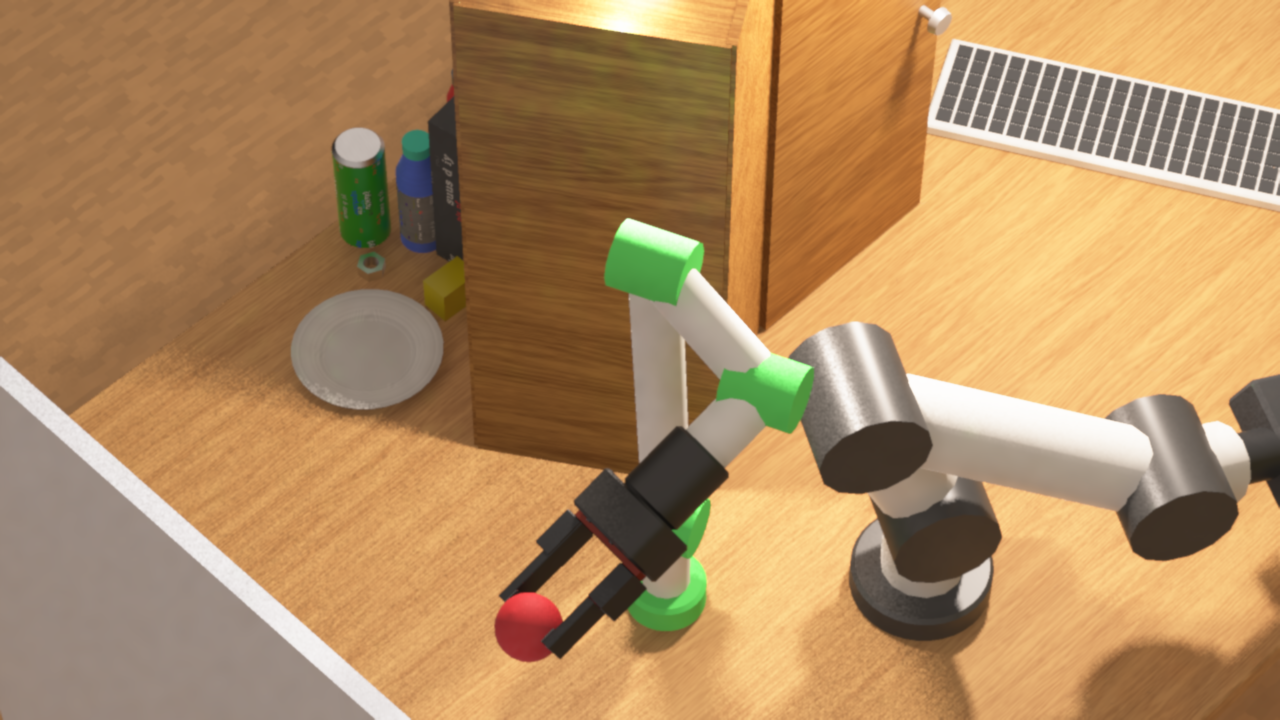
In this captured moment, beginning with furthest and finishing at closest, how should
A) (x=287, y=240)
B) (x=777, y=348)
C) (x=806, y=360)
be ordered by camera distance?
(x=287, y=240)
(x=777, y=348)
(x=806, y=360)

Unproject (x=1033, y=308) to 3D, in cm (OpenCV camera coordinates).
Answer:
(39.7, -5.2, 349.6)

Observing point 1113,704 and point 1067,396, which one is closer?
point 1113,704

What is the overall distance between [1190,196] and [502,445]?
779 millimetres

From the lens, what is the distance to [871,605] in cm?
323.7

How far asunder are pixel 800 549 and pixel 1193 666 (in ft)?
1.268

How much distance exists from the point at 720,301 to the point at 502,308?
16.71 inches

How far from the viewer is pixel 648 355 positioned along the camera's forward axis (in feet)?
9.533

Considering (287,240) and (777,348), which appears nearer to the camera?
(777,348)

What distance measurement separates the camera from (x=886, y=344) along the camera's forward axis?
9.959ft

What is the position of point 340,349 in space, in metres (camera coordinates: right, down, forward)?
(-0.299, -0.010, 3.455)

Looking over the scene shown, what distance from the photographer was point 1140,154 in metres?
3.601

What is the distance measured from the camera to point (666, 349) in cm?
289.9

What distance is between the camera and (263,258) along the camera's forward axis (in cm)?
475.0

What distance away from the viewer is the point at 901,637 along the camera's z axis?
10.650ft

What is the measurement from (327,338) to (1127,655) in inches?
33.60

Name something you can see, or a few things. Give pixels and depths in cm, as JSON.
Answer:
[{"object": "nut", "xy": [368, 261], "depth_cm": 352.2}, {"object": "block", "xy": [446, 289], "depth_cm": 345.9}]

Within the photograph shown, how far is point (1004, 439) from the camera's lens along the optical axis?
9.965 feet
